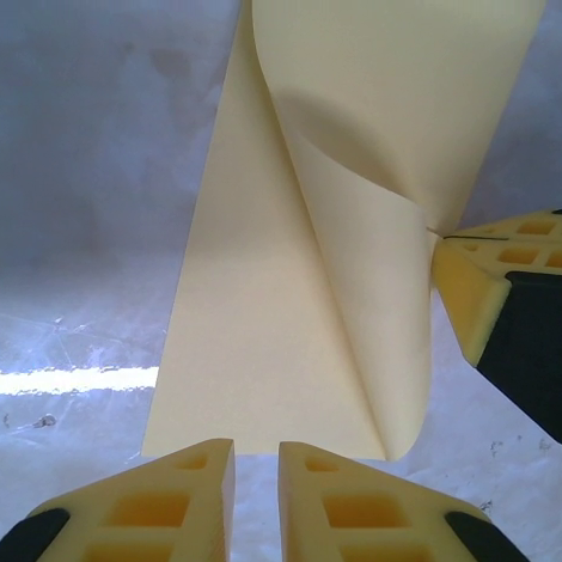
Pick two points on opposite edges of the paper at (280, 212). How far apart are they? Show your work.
Physical size ~ 7.0 cm
Opposite edges: (200, 194), (428, 247)
Size in the image = sqrt((428 - 200)**2 + (247 - 194)**2) = 234 px
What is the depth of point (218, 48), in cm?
11.8
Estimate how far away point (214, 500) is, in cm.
6.7
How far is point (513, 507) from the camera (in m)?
0.245
